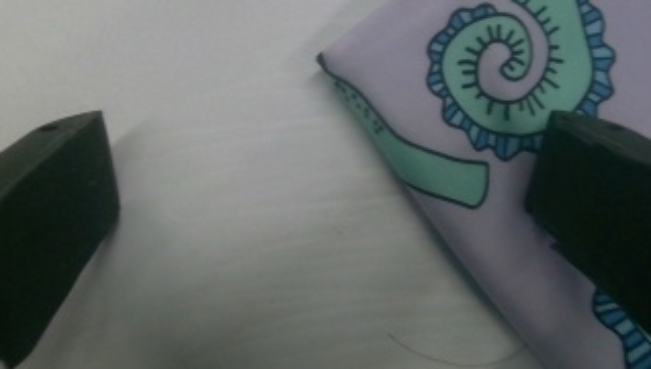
What's the camera's distance to the cloth @ (x=514, y=50) (cm)?

9.2cm

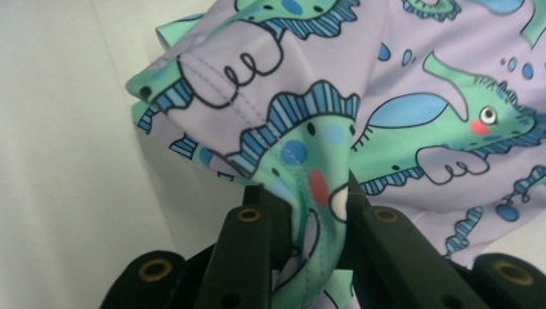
What's the camera's distance to the spot at (x=57, y=108) (cm)?

12.2cm

